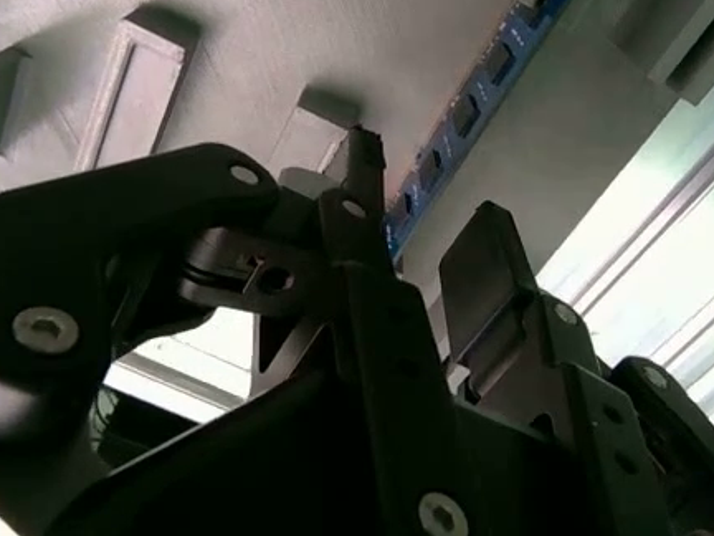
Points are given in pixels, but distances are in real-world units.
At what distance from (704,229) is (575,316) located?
10.5 cm

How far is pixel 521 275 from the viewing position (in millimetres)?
125

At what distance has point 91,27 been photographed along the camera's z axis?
0.169m

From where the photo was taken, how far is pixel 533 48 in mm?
139

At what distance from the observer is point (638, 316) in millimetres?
219

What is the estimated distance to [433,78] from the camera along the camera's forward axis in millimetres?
171

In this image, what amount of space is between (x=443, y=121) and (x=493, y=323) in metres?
0.071

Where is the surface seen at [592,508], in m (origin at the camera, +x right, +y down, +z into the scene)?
(0.027, 0.028, 0.075)

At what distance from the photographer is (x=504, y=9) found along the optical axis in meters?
0.160

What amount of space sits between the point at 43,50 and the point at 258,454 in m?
0.149

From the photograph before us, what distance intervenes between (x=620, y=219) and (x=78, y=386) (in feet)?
0.571

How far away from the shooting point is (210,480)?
0.065 metres

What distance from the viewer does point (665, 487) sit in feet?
0.335

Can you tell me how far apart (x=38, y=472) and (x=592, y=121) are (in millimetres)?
158

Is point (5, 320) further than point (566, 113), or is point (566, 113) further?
point (566, 113)

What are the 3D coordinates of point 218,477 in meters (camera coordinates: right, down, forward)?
(-0.014, 0.021, 0.066)

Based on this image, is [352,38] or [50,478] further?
[352,38]

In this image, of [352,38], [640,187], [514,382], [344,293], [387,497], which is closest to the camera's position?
[387,497]

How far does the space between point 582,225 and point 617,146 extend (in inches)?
1.18

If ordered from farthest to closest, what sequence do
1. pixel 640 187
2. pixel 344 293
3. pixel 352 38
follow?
pixel 640 187 → pixel 352 38 → pixel 344 293

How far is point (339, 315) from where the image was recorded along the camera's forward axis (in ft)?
0.296

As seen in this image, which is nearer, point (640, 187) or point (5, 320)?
point (5, 320)

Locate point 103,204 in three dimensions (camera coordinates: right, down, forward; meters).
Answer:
(-0.034, -0.009, 0.087)
